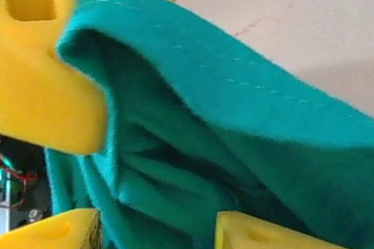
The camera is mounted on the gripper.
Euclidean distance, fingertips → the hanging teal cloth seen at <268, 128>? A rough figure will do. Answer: 4 cm
